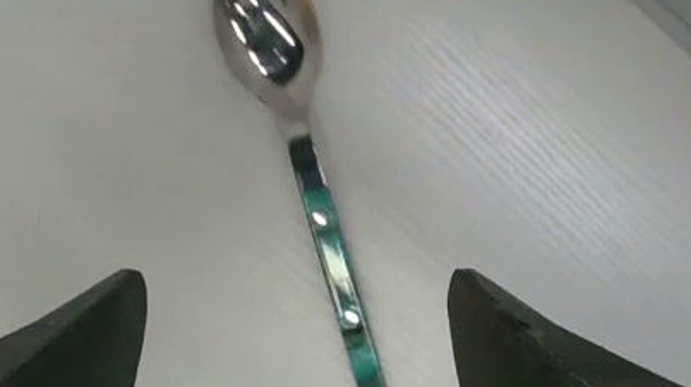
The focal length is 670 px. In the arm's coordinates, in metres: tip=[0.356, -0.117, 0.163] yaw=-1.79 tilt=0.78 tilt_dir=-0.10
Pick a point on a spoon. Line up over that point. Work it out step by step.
Spoon: at (264, 16)
Spot straight below the gripper: (337, 206)
Offset right in the image ≈ -0.028 m
Offset up in the image ≈ 0.076 m
Image right, in the arm's axes = (cos(yaw), sin(yaw)) = (cos(-1.79), sin(-1.79)) = (-0.217, -0.976)
Image up, in the arm's axes = (-sin(yaw), cos(yaw)) = (0.976, -0.217)
Move = offset right × image right + offset up × image up = -0.028 × (-0.217, -0.976) + 0.076 × (0.976, -0.217) = (0.080, 0.011) m
Goal = tip + move = (0.356, -0.117) + (0.080, 0.011) = (0.436, -0.106) m
Length of the move = √(0.080² + 0.011²) = 0.081 m
Already lined up (within 0.02 m)? 0.081 ≥ 0.02, so no
